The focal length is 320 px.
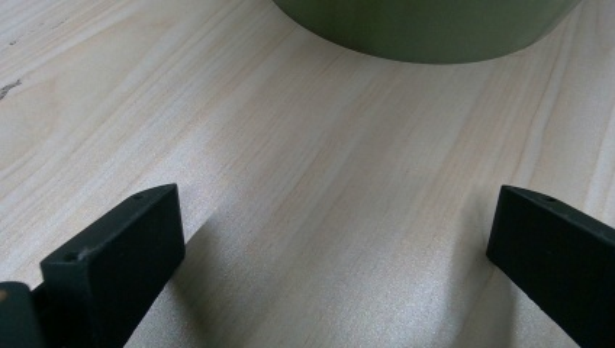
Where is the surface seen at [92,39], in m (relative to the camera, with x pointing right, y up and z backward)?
(-0.095, 0.059, -0.138)

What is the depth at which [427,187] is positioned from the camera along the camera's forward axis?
0.11 m

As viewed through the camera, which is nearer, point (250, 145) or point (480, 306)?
point (480, 306)

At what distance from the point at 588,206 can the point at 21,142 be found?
7.84 inches

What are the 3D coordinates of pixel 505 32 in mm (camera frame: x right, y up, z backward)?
(77, 54, -120)

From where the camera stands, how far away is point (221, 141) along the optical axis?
0.11 meters

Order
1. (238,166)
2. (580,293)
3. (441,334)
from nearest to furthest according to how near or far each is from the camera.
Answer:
1. (580,293)
2. (441,334)
3. (238,166)

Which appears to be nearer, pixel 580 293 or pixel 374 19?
pixel 580 293

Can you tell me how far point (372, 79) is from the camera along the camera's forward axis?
12.8 cm

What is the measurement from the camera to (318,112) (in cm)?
12.0

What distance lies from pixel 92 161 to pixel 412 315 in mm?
117

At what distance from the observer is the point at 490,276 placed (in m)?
0.09

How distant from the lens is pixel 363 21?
0.397 ft

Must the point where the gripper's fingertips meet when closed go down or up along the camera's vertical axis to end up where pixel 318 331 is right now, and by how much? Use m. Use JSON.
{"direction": "down", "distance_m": 0.037}

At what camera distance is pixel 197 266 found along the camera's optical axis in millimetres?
94

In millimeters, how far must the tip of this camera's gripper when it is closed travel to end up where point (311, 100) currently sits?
37

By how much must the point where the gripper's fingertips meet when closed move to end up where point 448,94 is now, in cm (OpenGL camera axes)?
(4.6, 3.8, -1.2)

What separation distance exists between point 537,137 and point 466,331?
0.252ft

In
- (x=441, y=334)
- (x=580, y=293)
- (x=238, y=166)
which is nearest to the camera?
(x=580, y=293)

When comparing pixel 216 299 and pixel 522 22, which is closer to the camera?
pixel 216 299

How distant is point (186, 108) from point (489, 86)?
12.1 centimetres

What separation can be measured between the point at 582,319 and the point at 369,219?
5.4cm

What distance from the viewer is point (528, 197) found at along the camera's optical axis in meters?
0.07

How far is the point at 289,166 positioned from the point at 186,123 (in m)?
0.04

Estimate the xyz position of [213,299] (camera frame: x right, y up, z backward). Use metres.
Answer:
(-0.026, -0.036, -0.090)

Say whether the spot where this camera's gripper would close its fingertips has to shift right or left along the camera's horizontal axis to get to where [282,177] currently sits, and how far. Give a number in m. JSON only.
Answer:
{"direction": "left", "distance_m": 0.019}

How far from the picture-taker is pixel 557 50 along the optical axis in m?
0.14
